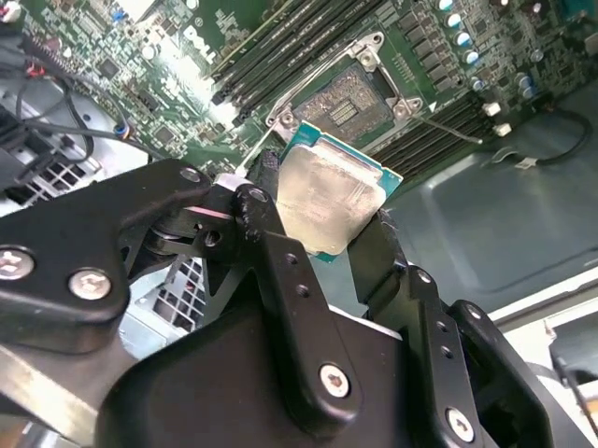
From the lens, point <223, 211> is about 11.0cm away.
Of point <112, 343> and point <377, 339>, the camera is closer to point <112, 343>.
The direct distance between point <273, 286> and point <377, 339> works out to 3.0cm.
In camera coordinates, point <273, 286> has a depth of 7.7cm.
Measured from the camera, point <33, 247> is 6.1cm away.
